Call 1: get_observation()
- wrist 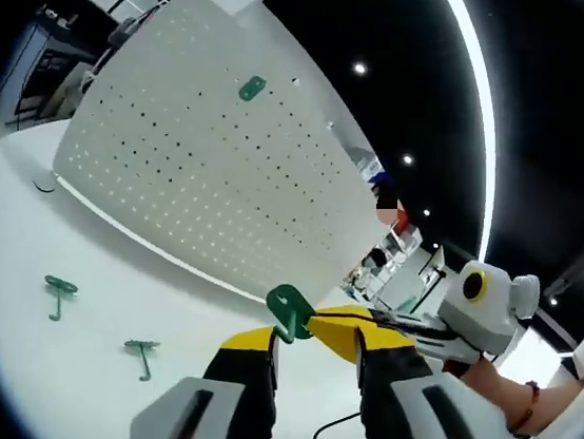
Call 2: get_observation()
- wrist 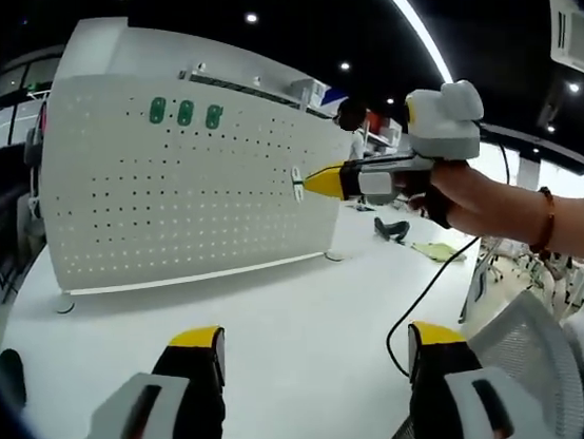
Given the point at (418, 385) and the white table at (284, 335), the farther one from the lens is the white table at (284, 335).
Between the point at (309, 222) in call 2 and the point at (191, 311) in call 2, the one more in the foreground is the point at (191, 311) in call 2.
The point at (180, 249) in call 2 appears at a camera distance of 38 centimetres.
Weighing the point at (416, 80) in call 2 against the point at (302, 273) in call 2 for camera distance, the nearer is the point at (302, 273) in call 2.
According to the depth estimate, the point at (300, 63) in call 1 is 239 centimetres from the camera.
